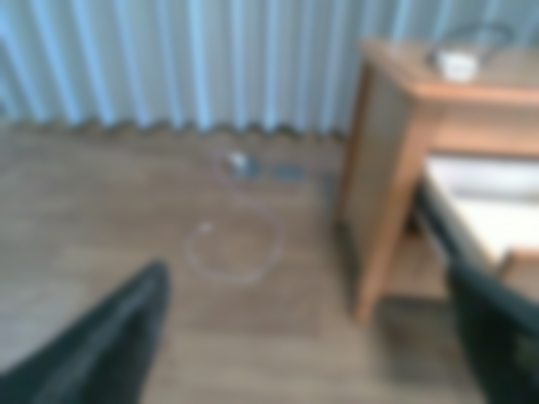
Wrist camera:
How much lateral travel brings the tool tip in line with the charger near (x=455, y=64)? right 23.0cm
